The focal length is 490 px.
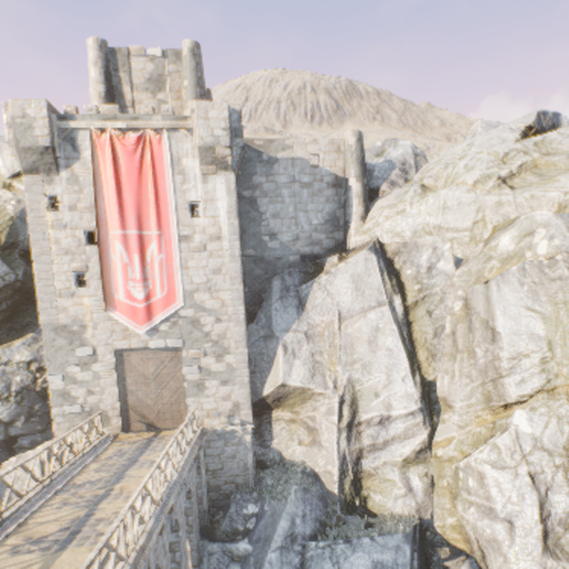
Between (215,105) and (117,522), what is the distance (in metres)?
18.5

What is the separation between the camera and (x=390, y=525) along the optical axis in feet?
59.1

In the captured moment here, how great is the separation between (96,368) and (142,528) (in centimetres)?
1265

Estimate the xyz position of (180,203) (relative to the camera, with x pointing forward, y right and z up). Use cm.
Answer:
(2370, -460, 351)

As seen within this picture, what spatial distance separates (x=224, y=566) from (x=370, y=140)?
63.3 m

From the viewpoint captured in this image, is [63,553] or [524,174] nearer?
[63,553]

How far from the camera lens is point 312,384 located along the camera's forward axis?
74.6ft

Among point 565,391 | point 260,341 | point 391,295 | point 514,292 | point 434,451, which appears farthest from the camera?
point 260,341

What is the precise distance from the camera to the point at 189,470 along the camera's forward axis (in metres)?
18.8

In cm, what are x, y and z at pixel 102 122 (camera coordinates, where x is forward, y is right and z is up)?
(2363, -774, 680)

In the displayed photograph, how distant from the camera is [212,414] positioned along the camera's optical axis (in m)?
23.2

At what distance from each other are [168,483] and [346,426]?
9.07 meters

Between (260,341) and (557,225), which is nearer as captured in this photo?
(557,225)

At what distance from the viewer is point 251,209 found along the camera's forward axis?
26840mm

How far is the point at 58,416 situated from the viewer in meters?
23.0

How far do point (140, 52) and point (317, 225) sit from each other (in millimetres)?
13125

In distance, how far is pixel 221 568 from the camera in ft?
64.7

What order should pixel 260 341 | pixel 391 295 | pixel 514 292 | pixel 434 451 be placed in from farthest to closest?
pixel 260 341, pixel 391 295, pixel 434 451, pixel 514 292

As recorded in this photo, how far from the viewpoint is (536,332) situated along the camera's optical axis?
55.7 feet

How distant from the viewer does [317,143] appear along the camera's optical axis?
27.2 meters

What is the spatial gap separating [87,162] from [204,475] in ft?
49.4

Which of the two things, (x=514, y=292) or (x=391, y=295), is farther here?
(x=391, y=295)

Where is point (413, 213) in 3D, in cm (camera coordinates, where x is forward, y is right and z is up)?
(2468, 652, 343)
